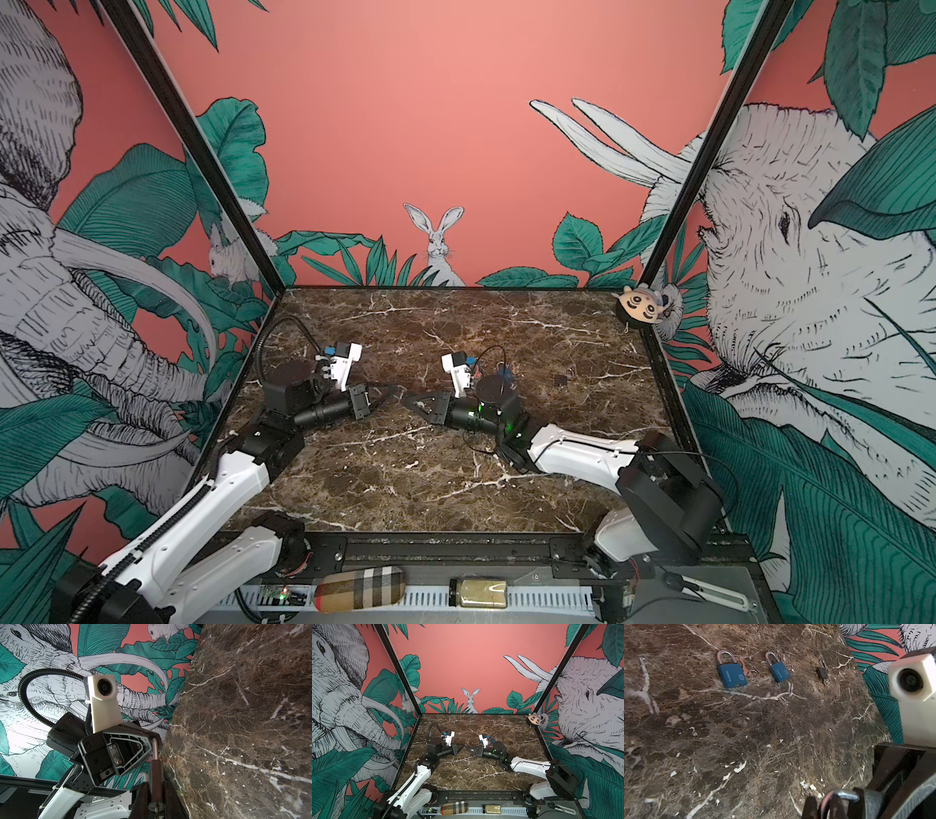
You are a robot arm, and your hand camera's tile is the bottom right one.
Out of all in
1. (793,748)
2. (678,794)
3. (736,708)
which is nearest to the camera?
(678,794)

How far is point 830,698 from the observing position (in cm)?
52.2

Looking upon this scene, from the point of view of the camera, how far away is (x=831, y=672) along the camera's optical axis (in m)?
0.570

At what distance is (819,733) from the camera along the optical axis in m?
0.450

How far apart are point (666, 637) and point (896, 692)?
0.315 meters

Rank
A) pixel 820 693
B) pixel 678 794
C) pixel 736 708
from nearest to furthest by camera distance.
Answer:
pixel 678 794
pixel 736 708
pixel 820 693

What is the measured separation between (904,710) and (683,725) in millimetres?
263

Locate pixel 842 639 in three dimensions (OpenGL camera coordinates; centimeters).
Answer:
(22.7, 28.4, -69.9)

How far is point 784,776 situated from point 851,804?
0.253m

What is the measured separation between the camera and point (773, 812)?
33.2cm

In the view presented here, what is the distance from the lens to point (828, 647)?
0.609m

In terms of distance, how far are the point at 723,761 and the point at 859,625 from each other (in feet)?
2.289

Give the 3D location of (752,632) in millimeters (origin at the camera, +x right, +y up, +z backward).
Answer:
(-54, 172, -425)

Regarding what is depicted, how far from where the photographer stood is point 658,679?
0.298 m

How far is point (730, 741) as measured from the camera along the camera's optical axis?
326 mm

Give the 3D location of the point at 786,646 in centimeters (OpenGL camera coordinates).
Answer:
(1.6, 16.7, -47.9)

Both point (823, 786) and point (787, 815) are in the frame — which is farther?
point (823, 786)

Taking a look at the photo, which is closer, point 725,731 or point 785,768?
point 725,731

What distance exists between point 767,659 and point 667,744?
22.2 centimetres

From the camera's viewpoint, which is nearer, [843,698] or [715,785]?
[715,785]

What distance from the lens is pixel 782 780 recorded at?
357mm

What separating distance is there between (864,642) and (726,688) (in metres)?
0.615

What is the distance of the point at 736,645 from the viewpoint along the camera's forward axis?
38.9 centimetres
